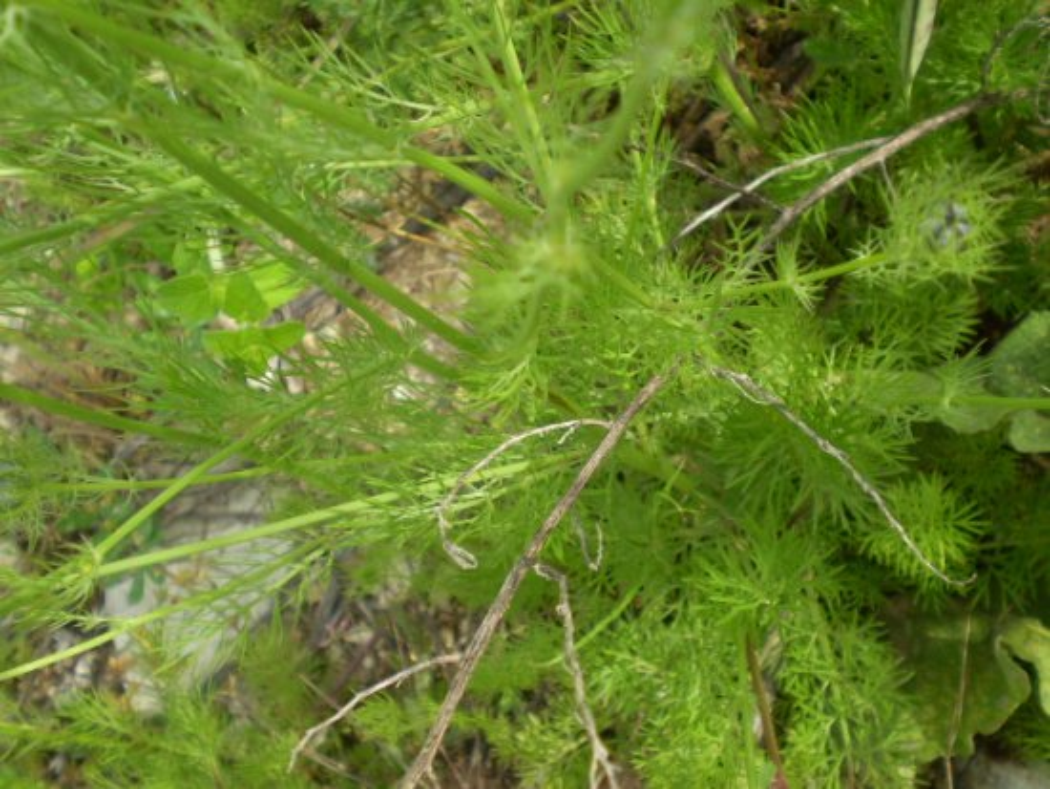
**I'm about to grab the forked dry stick near (837, 455). How wide is it?**
Around 0.3 centimetres

**The broad green leaf near (953, 671) less wide than 10 centimetres? Write 1 for yes and 0 for no.**
1

**Tell me the distance from the viewpoint to the broad green leaf near (953, 671).**
Around 45.6 centimetres

**what is distance of the forked dry stick near (837, 455) to the camera**
Around 35.4 centimetres

**Work out how far the forked dry stick near (837, 455) is from the broad green leaf near (953, 671).**
Around 14.0 centimetres

